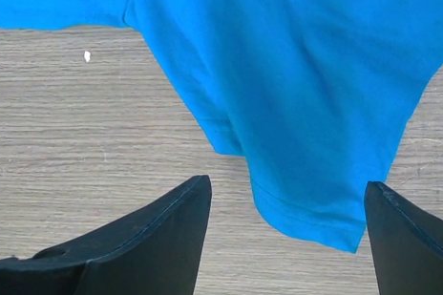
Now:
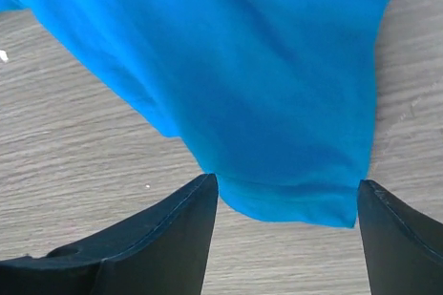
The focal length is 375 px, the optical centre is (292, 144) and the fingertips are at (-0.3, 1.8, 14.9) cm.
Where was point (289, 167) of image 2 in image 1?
[318, 197]
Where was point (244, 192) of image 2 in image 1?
[283, 211]
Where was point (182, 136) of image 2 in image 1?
[241, 157]
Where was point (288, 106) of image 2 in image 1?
[327, 149]
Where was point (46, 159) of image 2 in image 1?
[92, 151]
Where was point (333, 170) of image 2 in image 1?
[349, 204]
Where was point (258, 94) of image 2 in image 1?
[307, 136]
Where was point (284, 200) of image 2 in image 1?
[311, 222]
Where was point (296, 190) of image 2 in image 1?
[320, 216]
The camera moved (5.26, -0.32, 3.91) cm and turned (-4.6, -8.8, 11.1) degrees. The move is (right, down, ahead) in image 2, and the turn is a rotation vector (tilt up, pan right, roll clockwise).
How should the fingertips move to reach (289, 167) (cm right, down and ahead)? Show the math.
Same point in image 1: (318, 197)
Lens distortion: small
With the camera's turn undone = (318, 197) rotated by (4.6, 8.8, -11.1) degrees = (383, 156)
Parallax in x = 383 − 289 = 94 px
Pixels from centre = 383 − 292 = 91 px
Depth = (focal length × move right − pixels from centre × move ahead) ÷ parallax = (375 × 5.26 − 91 × 3.91) ÷ 94 = (1972.5 − 355.81) ÷ 94 = 1616.69 ÷ 94 = 17.2 cm
Right of the camera = (x − centre x) × depth ÷ focal length = (289 − 292) × 17.2 ÷ 375 = -0.1 cm
Down from the camera = (y − centre y) × depth ÷ focal length = (167 − 144) × 17.2 ÷ 375 = 1.1 cm
From the fingertips = (right, down, depth) − fingertips = (-0.1, 1.1, 17.2) − (-0.3, 1.8, 14.9) = (0.2, -0.7, 2.3) cm
Between the fingers? no
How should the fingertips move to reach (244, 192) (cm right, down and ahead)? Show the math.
Same point in image 1: (283, 211)
Lens distortion: small
With the camera's turn undone = (283, 211) rotated by (4.6, 8.8, -11.1) degrees = (351, 176)
Parallax in x = 351 − 244 = 107 px
Pixels from centre = 351 − 292 = 59 px
Depth = (focal length × move right − pixels from centre × move ahead) ÷ parallax = (375 × 5.26 − 59 × 3.91) ÷ 107 = (1972.5 − 230.69) ÷ 107 = 1741.81 ÷ 107 = 16.3 cm
Right of the camera = (x − centre x) × depth ÷ focal length = (244 − 292) × 16.3 ÷ 375 = -2.1 cm
Down from the camera = (y − centre y) × depth ÷ focal length = (192 − 144) × 16.3 ÷ 375 = 2.1 cm
From the fingertips = (right, down, depth) − fingertips = (-2.1, 2.1, 16.3) − (-0.3, 1.8, 14.9) = (-1.8, 0.3, 1.4) cm
Between the fingers? maybe
